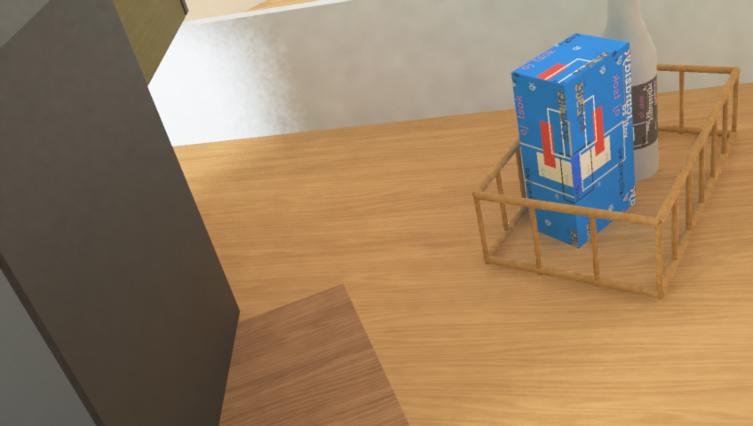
What distance separates the surface at (336, 232) from the camera? Answer in centimeters. Format: JSON
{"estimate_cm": 89.0}
The surface at (509, 186) or the box seen at (576, 132): which one is farther away from the camera? Format: JSON
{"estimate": "surface at (509, 186)"}
Is the surface at (484, 95) nearer to the camera than the surface at (233, 298), or the other way round? Format: JSON
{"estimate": "surface at (233, 298)"}
Work out how far the surface at (462, 255) is from the camera's viewpoint. Answer in centimeters. Format: JSON
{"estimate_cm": 80.3}
What distance is the surface at (7, 118) from the camera at? Answer in centimeters. Format: JSON
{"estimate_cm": 43.6}
